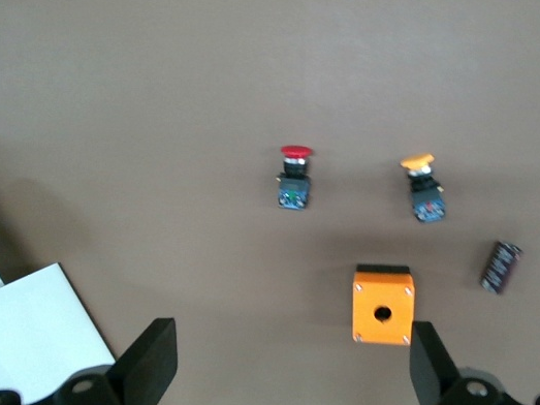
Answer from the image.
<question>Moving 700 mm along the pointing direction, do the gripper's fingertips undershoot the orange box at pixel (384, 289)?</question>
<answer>No.</answer>
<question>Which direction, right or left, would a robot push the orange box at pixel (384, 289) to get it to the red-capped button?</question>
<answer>Left.</answer>
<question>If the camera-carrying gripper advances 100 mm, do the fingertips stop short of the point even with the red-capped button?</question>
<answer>Yes.</answer>
